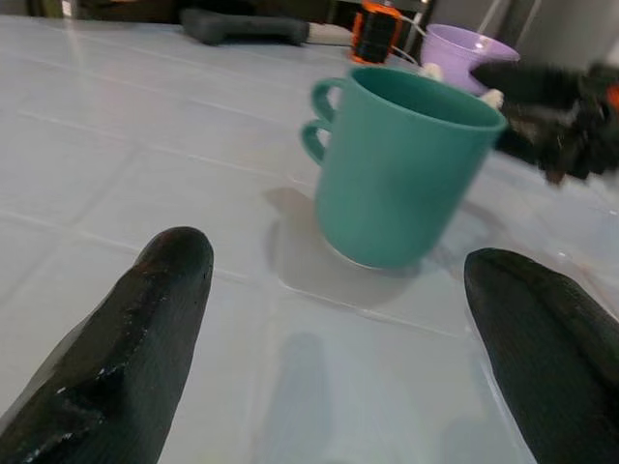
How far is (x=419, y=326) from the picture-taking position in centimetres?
20.1

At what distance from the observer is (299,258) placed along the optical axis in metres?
0.22

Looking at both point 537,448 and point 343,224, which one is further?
point 343,224

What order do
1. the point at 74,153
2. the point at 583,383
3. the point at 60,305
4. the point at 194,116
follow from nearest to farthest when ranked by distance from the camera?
the point at 583,383
the point at 60,305
the point at 74,153
the point at 194,116

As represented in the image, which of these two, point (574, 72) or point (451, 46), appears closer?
point (574, 72)

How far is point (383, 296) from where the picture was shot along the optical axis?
213 mm

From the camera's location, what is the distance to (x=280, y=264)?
0.710ft

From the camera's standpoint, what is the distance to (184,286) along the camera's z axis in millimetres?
79

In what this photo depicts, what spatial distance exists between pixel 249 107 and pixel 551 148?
0.27 meters

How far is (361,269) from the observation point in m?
0.23

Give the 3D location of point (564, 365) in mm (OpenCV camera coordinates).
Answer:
(43, 23, 66)

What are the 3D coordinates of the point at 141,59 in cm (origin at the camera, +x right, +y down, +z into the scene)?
(-19.2, -19.6, 43.9)

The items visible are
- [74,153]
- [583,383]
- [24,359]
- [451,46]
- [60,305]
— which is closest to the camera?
[583,383]

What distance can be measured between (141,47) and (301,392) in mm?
475

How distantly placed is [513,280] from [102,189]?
234 mm

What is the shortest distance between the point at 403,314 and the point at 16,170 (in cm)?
24.4

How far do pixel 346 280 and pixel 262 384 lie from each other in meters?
0.08

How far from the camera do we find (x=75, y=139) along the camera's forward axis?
0.910ft

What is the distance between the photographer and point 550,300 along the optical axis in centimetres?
7.2

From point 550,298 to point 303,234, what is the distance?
177 mm

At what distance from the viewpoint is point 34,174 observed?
0.778 feet

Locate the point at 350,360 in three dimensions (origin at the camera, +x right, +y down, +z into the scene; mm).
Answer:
(18, 58, 176)
